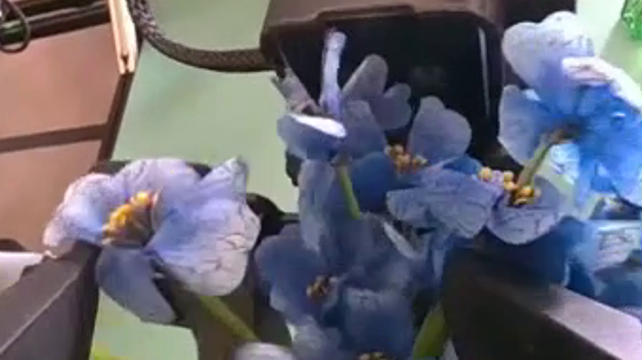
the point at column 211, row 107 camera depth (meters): 0.630
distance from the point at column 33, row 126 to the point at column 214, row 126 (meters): 1.651
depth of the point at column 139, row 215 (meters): 0.109
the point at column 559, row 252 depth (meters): 0.108
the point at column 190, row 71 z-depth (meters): 0.673
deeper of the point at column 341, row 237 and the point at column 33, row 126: point at column 33, row 126
